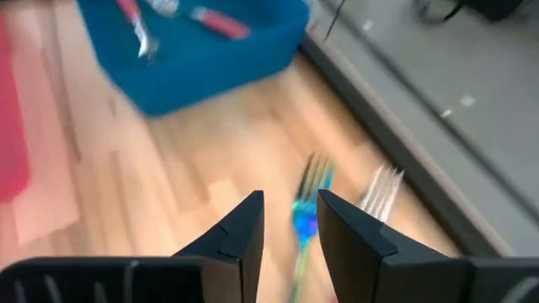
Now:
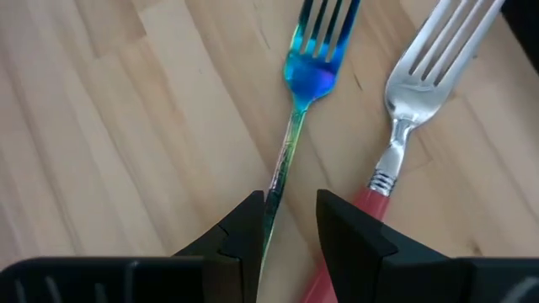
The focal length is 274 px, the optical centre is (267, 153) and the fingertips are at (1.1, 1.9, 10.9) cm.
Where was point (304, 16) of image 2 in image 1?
[301, 190]
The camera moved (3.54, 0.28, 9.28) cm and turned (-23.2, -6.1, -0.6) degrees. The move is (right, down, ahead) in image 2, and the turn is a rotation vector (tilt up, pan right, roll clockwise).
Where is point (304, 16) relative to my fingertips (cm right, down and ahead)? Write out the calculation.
Match in image 1: (301, 190)
Lens distortion: small
With the camera's turn undone = (301, 190) rotated by (23.2, 6.1, 0.6) degrees = (333, 77)
Shift in y = 77 − 16 = 61 px
Pixels from centre = 77 − 153 = -76 px
Depth = (focal length × move down − pixels from centre × move ahead) ÷ shift = (274 × 0.28 − (-76) × 9.28) ÷ 61 = (76.72 − (-705.28)) ÷ 61 = 782 ÷ 61 = 12.8 cm
Right of the camera = (x − centre x) × depth ÷ focal length = (304 − 267) × 12.8 ÷ 274 = 1.7 cm
Down from the camera = (y − centre y) × depth ÷ focal length = (16 − 153) × 12.8 ÷ 274 = -6.4 cm
Offset = (right, down, depth) − fingertips = (1.7, -6.4, 12.8) − (1.1, 1.9, 10.9) = (0.6, -8.3, 1.9) cm
Between the fingers? no
